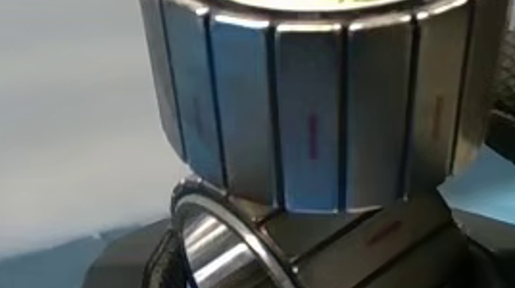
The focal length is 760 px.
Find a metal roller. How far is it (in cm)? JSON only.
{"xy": [327, 27], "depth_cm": 6.4}
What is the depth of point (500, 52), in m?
0.076
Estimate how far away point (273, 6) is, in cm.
6.7
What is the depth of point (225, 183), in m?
0.079
